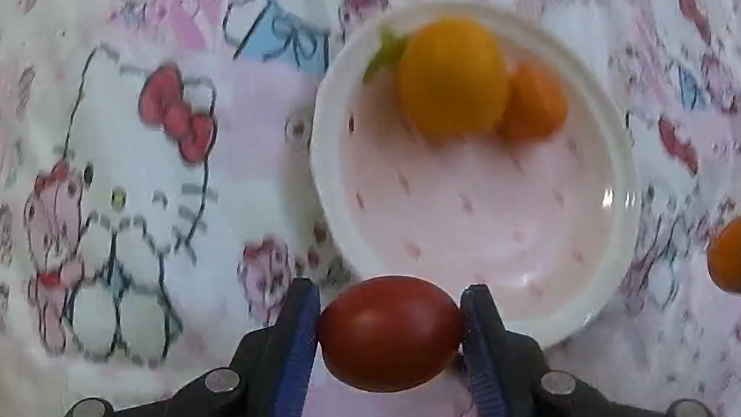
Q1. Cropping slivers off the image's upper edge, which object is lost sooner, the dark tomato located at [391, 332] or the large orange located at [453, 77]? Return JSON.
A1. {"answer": "the large orange"}

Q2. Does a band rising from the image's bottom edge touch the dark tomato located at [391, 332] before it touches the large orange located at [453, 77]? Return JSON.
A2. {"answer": "yes"}

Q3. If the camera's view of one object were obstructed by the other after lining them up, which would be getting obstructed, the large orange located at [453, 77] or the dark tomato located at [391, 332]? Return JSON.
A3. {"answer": "the large orange"}

